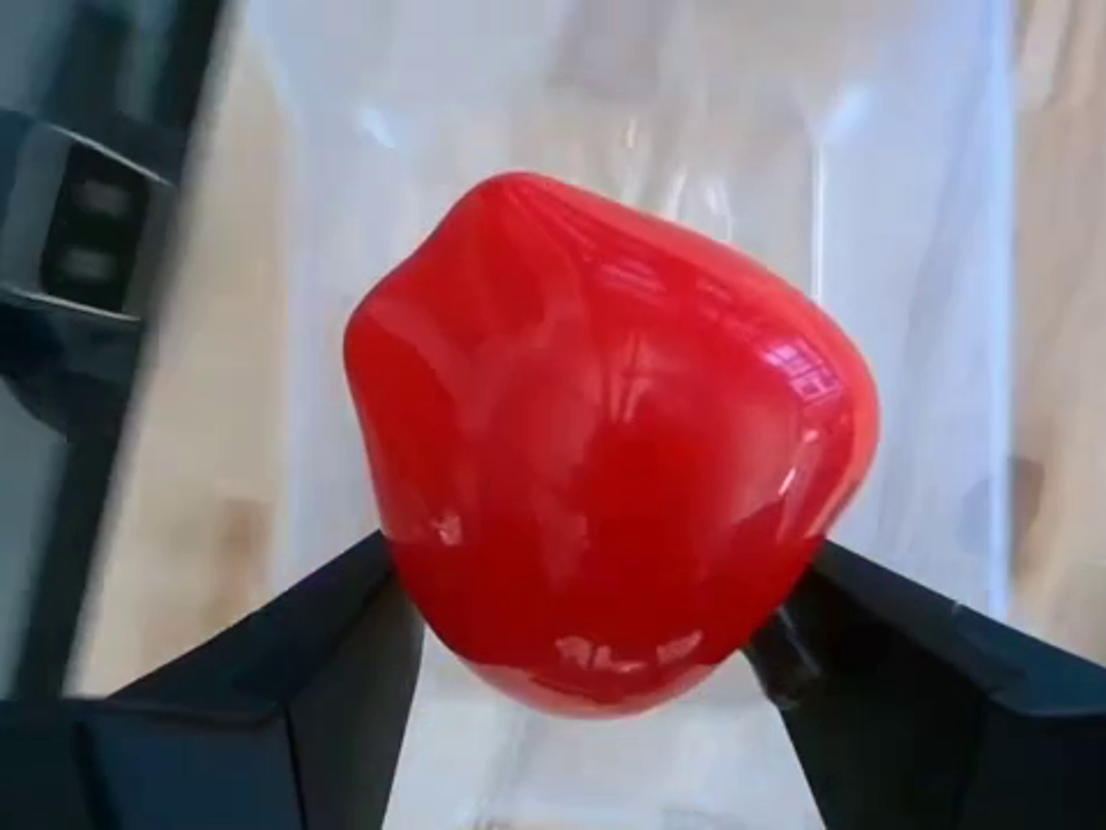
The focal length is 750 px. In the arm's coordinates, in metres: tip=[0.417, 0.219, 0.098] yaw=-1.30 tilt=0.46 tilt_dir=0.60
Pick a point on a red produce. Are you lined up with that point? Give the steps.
Red produce: at (614, 439)
Where the gripper would land: (595, 547)
Offset right in the picture ≈ 0.004 m
Offset up in the picture ≈ 0.013 m
Picture right, in the arm's axes = (cos(yaw), sin(yaw)) = (cos(-1.30), sin(-1.30)) = (0.267, -0.964)
Picture up, in the arm's axes = (-sin(yaw), cos(yaw)) = (0.964, 0.267)
Move = offset right * picture right + offset up * picture up = 0.004 * (0.267, -0.964) + 0.013 * (0.964, 0.267) = (0.014, 0.000) m
Goal = tip + move = (0.417, 0.219) + (0.014, 0.000) = (0.431, 0.219) m
Distance to move = sqrt(0.014^2 + 0.000^2) = 0.014 m
Lined up (within 0.02 m)? 0.014 < 0.02, so yes
